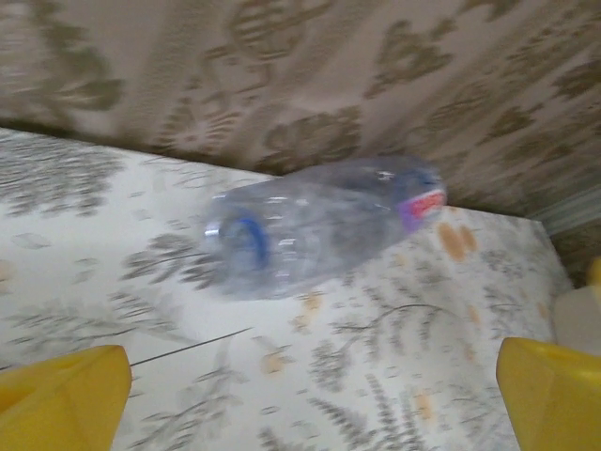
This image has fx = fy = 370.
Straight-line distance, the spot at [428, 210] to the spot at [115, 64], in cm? They're about 17 centimetres apart.
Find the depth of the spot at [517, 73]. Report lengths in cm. About 21 centimetres.
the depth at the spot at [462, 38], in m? 0.17 metres from the camera.
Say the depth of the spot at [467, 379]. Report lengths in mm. About 257 millimetres from the camera.
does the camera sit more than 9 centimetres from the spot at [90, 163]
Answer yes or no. Yes
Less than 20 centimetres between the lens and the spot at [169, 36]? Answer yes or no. Yes
